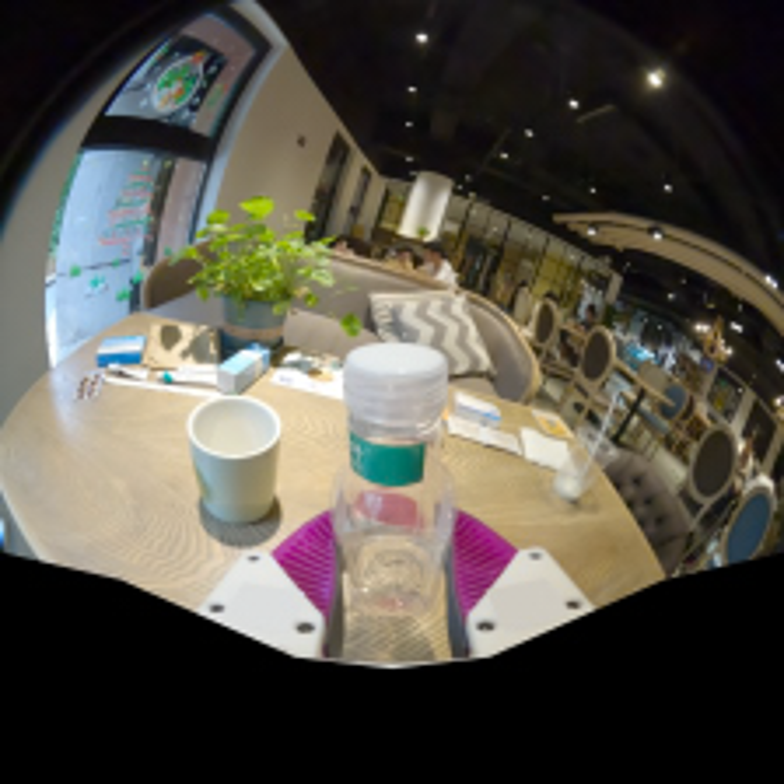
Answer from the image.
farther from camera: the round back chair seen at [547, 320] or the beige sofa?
Checking the round back chair seen at [547, 320] against the beige sofa, the farther from the camera turns out to be the round back chair.

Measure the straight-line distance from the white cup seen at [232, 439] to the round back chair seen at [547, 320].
The white cup seen at [232, 439] and the round back chair seen at [547, 320] sit about 302.8cm from each other.

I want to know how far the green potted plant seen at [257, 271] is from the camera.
The distance between the lens and the green potted plant seen at [257, 271] is 43.8cm.

